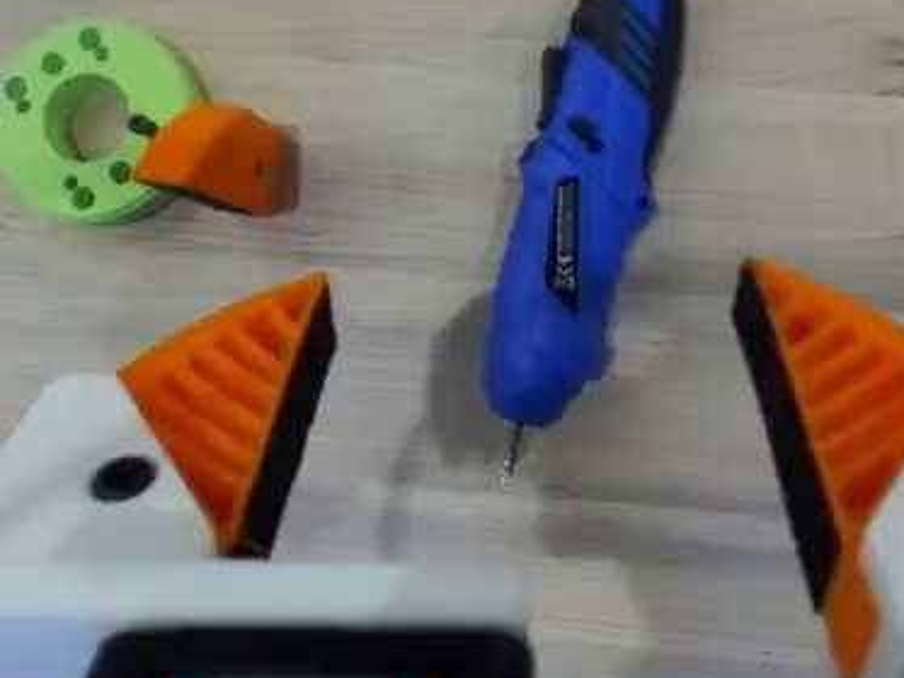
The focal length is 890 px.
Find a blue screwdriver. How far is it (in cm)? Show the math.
Location: (614, 69)
Endpoints: (521, 195), (649, 222)
Size in the image = sqrt((649 - 521)**2 + (222 - 195)**2) = 131 px
True size ~ 5.2 cm
Depth = focal length * true size / size in the image = 890 * 5.2 / 131 = 35.3 cm
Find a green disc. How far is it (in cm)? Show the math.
Location: (98, 61)
Endpoints: (54, 216), (121, 24)
Size in the image = sqrt((121 - 54)**2 + (216 - 24)**2) = 203 px
True size ~ 8.7 cm
Depth = focal length * true size / size in the image = 890 * 8.7 / 203 = 38.1 cm
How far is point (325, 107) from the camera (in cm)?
39.3
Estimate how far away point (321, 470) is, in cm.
37.8
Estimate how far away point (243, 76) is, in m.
0.396
